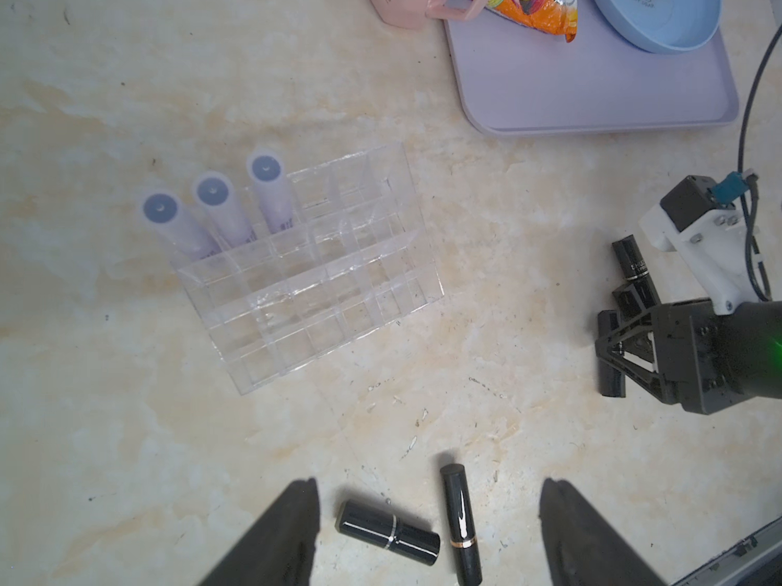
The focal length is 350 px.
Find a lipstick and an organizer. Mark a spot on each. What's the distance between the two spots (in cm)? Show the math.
Lipstick: pixel (374, 526), depth: about 24.0 cm
Organizer: pixel (301, 291), depth: about 25.8 cm
Gap in the image plane: about 16.0 cm
Depth gap = 25.8 - 24.0 = 1.8 cm
Total distance = sqrt(gap in the image plane^2 + depth gap^2) = sqrt(16.0^2 + 1.8^2) = 16.1 cm
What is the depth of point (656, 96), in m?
0.394
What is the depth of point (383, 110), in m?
0.295
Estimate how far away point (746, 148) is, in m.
0.441
